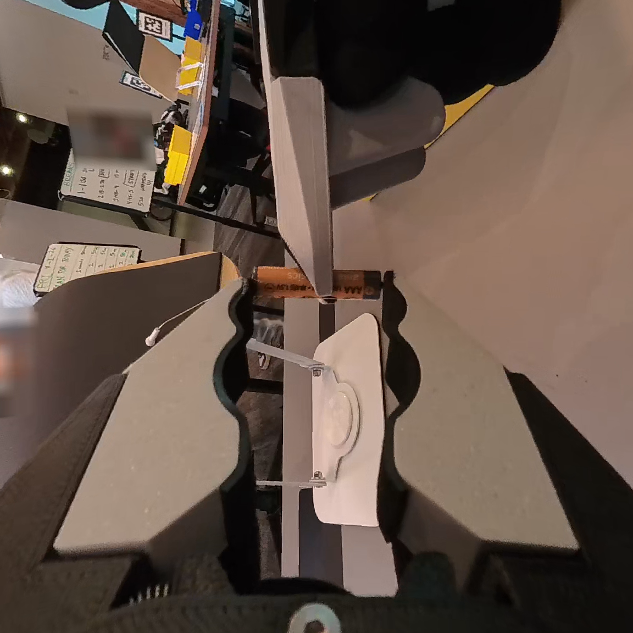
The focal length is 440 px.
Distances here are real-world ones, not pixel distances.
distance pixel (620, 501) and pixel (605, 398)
22.6 cm
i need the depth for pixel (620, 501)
6.6 cm
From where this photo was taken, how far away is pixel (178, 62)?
267.4 cm
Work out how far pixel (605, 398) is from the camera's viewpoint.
25.6 cm
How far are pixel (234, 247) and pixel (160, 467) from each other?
452.3 cm
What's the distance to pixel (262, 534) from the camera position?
255.0 cm
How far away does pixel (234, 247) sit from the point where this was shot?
446.5 cm
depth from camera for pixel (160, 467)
7.2 cm
